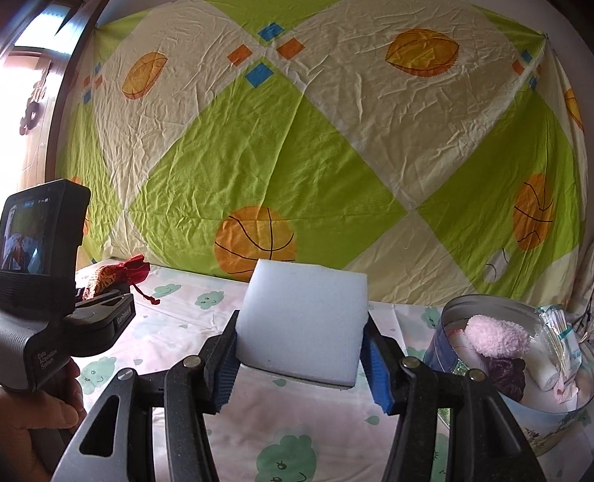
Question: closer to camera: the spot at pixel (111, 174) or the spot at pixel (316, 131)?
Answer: The spot at pixel (316, 131) sits closer.

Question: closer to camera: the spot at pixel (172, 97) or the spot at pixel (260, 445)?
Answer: The spot at pixel (260, 445) sits closer.

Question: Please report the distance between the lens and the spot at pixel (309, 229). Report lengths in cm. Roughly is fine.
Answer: Close to 37 cm.

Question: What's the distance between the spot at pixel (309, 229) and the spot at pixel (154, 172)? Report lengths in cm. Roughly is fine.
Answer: Roughly 32 cm in a straight line.

